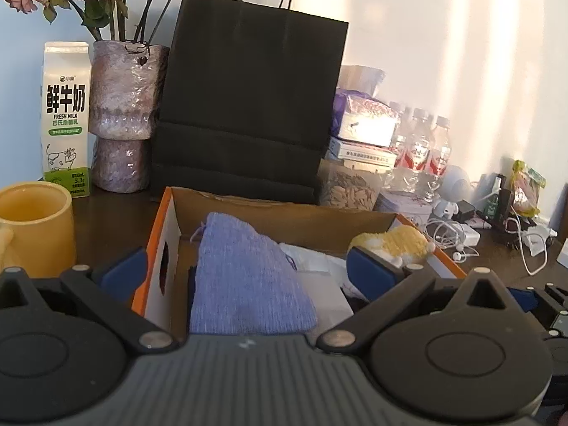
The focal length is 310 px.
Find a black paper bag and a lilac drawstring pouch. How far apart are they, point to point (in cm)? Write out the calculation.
Black paper bag: pixel (244, 122), depth ≈ 46.0 cm
Lilac drawstring pouch: pixel (249, 290), depth ≈ 23.7 cm
Offset in the image plane ≈ 16.8 cm
Depth offset = 46.0 - 23.7 = 22.3 cm
Straight-line distance = √(offset in the image plane² + depth offset²) = √(16.8² + 22.3²) = 27.9 cm
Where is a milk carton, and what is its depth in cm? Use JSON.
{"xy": [65, 88], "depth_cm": 37.1}
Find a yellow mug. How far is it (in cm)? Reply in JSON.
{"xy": [26, 239], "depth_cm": 22.4}
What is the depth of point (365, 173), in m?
0.487
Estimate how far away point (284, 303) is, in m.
0.223
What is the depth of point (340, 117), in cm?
44.2
